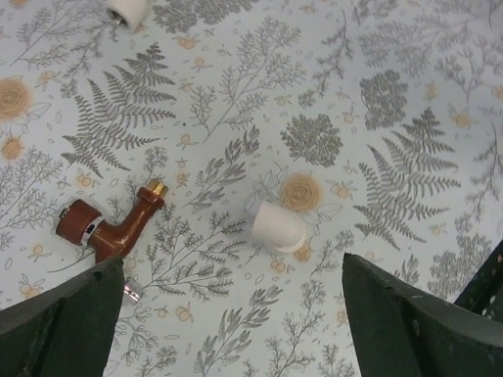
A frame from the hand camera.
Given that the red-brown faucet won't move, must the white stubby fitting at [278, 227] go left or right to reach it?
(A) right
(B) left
B
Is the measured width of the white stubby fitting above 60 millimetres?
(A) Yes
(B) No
B
